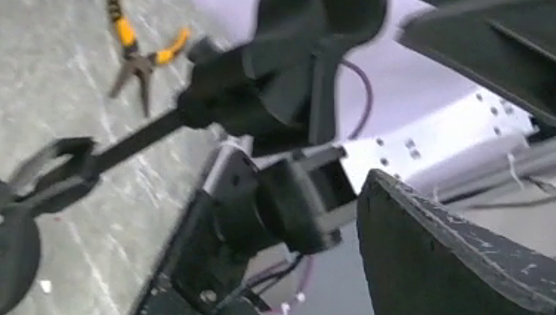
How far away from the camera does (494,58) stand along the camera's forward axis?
0.271m

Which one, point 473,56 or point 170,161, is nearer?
point 473,56

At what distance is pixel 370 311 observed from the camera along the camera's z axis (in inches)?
31.87

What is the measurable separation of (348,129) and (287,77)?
65.0 centimetres

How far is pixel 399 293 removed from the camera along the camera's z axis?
0.123 meters

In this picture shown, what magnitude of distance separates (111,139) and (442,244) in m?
0.513

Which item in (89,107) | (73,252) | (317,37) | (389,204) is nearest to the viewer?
(389,204)

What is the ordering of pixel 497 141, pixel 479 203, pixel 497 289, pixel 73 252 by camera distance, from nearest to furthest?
pixel 497 289
pixel 73 252
pixel 497 141
pixel 479 203

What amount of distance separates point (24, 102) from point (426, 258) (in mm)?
479

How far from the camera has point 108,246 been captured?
537mm

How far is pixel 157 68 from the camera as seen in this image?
0.670 metres

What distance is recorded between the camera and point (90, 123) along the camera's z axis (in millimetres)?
571

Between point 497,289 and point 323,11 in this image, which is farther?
point 323,11

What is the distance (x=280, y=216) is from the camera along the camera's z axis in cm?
57.1

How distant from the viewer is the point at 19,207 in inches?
8.81

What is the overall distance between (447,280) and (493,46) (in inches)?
7.40

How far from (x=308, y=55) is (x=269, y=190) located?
313 millimetres

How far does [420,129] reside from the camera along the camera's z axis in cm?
59.3

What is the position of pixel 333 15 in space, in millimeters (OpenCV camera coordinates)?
(23, -62, 278)

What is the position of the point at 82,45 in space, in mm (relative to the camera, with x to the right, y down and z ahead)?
(-191, -109, 599)

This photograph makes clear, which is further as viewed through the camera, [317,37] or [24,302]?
[24,302]

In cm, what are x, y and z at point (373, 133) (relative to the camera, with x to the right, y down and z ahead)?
(12.8, -3.4, 90.6)
